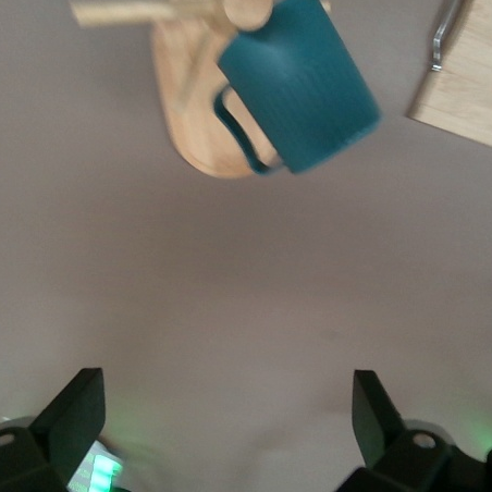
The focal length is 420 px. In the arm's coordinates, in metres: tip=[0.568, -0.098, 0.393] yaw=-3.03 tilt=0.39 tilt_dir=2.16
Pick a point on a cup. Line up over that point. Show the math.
Cup: at (291, 70)
Spot straight below the gripper: (184, 154)
Offset right in the picture ≈ 0.065 m
Offset up in the picture ≈ 0.107 m
Picture right, in the arm's axes = (cos(yaw), sin(yaw)) = (cos(-3.03), sin(-3.03)) = (-0.994, -0.111)
Picture up, in the arm's axes = (-sin(yaw), cos(yaw)) = (0.111, -0.994)
Move = offset right × picture right + offset up × picture up = 0.065 × (-0.994, -0.111) + 0.107 × (0.111, -0.994) = (-0.053, -0.114) m
Target = tip + move = (0.568, -0.098) + (-0.053, -0.114) = (0.515, -0.212) m
Length of the move = √((-0.053)² + (-0.114)²) = 0.126 m
Lined up to begin with (within 0.02 m)? 0.126 ≥ 0.02, so no
